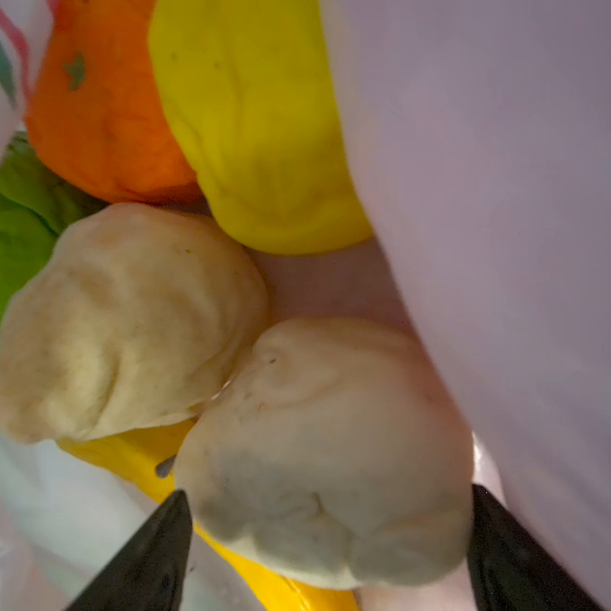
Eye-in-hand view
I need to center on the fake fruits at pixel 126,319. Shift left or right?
Left
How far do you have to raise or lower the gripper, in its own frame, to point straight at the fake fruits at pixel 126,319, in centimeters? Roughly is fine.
4 cm up
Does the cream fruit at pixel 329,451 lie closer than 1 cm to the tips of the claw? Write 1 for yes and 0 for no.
0
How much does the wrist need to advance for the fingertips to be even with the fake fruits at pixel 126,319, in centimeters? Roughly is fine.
2 cm
